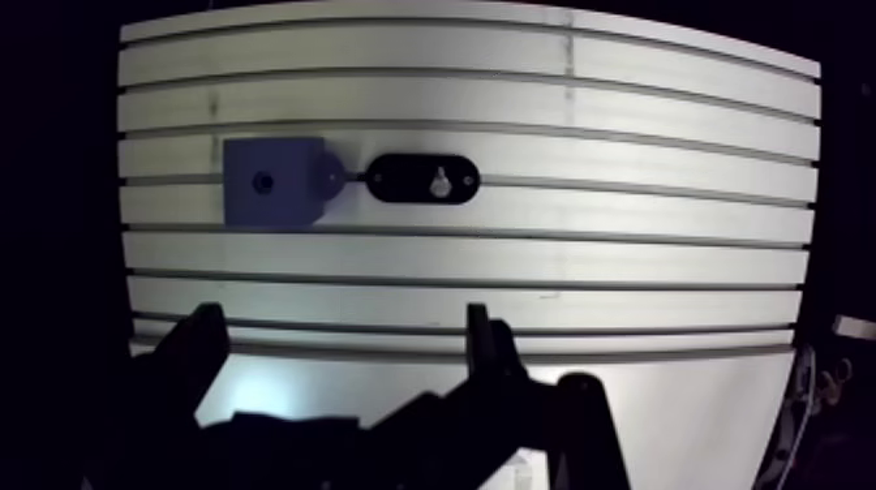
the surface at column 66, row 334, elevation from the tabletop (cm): 9.6
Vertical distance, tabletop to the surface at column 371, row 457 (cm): 39.2
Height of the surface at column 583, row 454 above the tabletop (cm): 38.7
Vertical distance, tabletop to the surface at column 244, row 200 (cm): 7.1
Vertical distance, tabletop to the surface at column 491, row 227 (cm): 0.0
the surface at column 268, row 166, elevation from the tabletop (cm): 7.1
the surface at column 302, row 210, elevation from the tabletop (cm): 7.1
